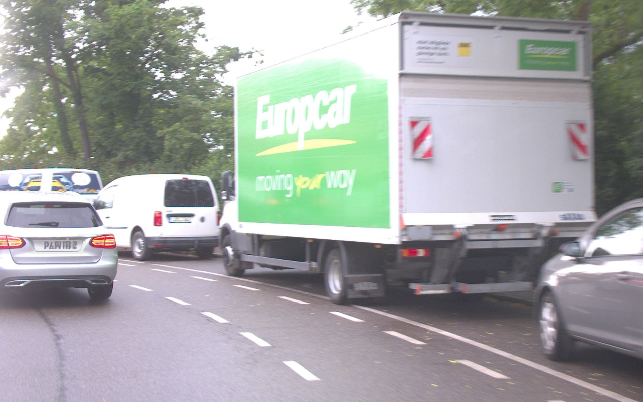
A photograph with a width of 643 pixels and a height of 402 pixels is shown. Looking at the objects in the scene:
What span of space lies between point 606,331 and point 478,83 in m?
4.39

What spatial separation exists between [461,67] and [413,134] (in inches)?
38.1

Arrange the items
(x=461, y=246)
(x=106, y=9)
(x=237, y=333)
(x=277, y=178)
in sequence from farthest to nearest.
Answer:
(x=106, y=9)
(x=277, y=178)
(x=461, y=246)
(x=237, y=333)

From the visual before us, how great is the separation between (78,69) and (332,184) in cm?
2776

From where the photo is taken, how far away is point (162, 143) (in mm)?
32967

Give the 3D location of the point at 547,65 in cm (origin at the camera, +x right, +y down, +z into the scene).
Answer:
(263, -151, 1323)

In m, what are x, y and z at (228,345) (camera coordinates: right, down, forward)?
(-0.89, 1.43, 11.16)

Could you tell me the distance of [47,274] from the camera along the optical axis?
45.0 feet

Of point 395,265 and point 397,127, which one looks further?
point 395,265

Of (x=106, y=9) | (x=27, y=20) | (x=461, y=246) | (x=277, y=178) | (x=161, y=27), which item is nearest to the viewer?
(x=461, y=246)

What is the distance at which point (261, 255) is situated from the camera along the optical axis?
17873mm

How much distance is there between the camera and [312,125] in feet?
50.4

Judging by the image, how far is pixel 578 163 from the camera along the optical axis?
13.3m

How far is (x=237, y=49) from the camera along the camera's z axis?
1409 inches

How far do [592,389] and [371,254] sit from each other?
5912 mm

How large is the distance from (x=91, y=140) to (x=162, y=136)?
907 centimetres

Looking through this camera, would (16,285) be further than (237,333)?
Yes

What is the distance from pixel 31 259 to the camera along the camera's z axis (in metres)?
13.7

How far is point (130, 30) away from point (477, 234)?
19.2 meters

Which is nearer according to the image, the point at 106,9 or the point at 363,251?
the point at 363,251

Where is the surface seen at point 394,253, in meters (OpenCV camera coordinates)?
(0.97, 0.73, 14.91)

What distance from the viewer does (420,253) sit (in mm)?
12788

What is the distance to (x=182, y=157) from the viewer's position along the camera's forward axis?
32654 mm
